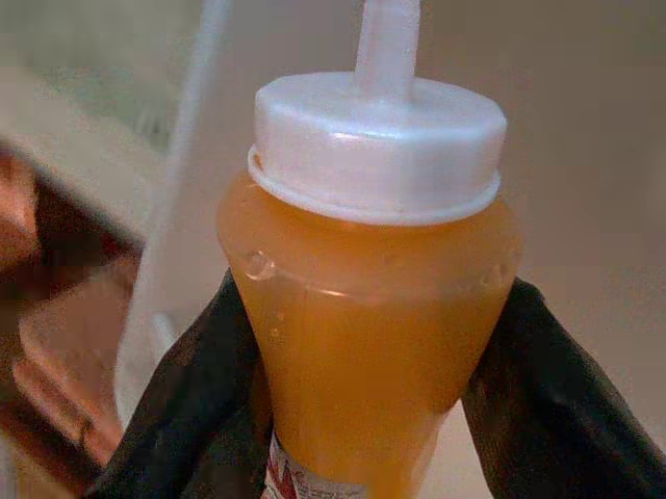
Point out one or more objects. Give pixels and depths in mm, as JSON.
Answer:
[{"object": "orange juice bottle", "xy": [369, 312], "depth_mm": 54}]

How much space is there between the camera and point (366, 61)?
59 mm

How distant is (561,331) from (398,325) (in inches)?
1.10

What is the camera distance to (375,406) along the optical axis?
0.06 metres

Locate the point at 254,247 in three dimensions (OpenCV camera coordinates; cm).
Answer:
(-1.1, 0.0, 5.9)

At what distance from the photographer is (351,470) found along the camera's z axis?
7.2 centimetres

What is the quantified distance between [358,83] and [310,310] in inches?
1.31

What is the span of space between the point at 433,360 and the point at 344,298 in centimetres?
1.8

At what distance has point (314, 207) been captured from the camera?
57mm

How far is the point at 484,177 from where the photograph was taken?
0.06 m

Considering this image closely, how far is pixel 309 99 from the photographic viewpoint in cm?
5.9

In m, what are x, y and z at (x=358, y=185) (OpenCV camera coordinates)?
(0.004, -0.008, 0.055)

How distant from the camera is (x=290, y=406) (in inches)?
2.63

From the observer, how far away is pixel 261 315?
2.38 inches

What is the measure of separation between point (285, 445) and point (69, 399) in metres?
0.36
